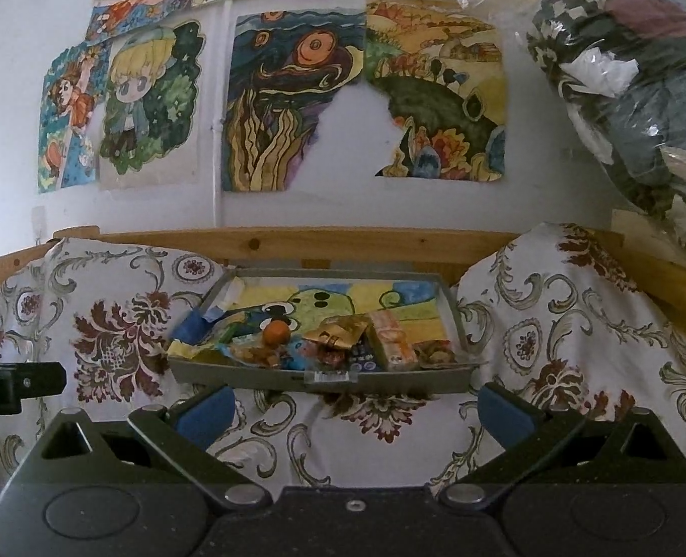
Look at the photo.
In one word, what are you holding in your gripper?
Nothing
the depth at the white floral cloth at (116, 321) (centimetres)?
45.4 centimeters.
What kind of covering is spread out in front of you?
A white cloth with a floral pattern
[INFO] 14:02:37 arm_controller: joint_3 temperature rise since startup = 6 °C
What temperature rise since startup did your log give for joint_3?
6 °C
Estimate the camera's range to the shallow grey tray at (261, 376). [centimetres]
39.9 centimeters.
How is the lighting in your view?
The lighting is rather dim, with the lower part of the view darker than the wall above.
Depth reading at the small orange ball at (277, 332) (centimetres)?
46.4 centimeters.
